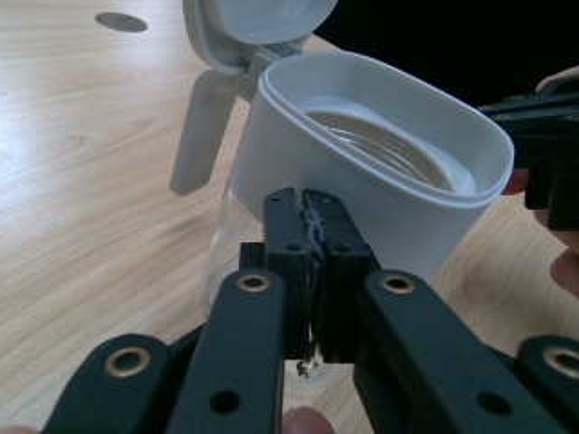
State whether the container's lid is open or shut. Open
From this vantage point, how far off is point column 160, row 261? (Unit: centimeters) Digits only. 18.1
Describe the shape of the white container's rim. A rounded rectangle
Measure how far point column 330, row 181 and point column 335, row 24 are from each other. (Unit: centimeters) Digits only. 63.5
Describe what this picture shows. A black gripper is in front of a clear container with a white top and a flipped-up lid, above a light wood-grain surface, with part of another black device and some fingers at the right.
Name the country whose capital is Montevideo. Uruguay
